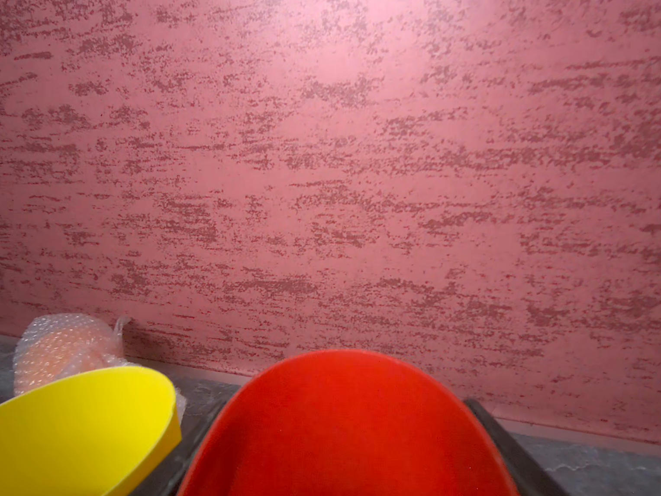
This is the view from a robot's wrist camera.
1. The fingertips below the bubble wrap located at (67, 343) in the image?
Yes
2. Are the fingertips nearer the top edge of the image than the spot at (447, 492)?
Yes
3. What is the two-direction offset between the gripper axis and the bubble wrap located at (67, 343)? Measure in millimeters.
left 295, down 131
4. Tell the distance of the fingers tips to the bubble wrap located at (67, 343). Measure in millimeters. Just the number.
366
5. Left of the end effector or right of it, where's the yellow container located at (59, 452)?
left
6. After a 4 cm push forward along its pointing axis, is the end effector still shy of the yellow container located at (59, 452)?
No
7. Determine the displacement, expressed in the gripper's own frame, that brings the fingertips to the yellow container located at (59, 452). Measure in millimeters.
left 132, down 49, forward 19
